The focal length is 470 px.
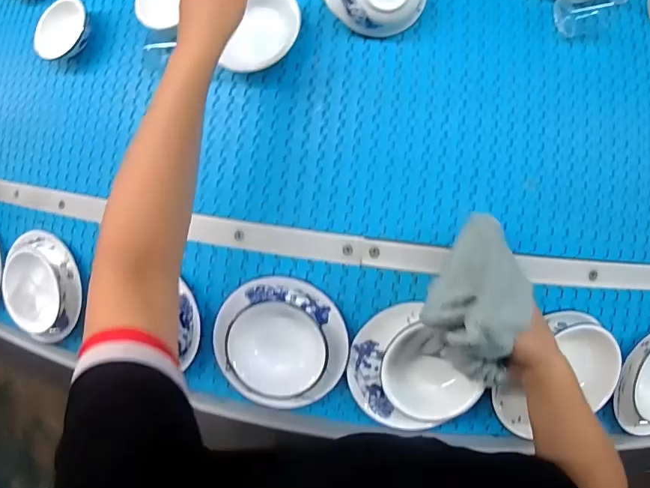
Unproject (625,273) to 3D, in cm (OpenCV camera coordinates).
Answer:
(36.2, 4.9, 47.6)

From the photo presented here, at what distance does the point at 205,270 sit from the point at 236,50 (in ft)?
0.874

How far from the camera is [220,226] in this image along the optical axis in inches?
21.21

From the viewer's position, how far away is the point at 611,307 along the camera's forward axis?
48.0 centimetres

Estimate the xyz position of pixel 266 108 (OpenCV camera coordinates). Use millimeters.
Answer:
(-69, -159, 527)

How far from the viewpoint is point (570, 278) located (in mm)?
486

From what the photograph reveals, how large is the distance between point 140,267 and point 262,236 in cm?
21.3

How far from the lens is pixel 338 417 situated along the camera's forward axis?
0.528 meters

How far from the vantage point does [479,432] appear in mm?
508

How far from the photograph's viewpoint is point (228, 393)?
54.4 cm

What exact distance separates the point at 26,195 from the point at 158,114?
1.280 ft

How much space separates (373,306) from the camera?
0.520 meters

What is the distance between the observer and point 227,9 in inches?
14.24

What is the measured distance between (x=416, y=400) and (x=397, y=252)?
16.7cm

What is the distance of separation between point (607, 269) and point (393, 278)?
0.859ft

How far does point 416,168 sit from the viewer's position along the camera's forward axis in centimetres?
50.7

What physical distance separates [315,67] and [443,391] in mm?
397

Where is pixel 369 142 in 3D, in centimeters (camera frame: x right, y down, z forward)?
(5.0, -11.3, 51.1)
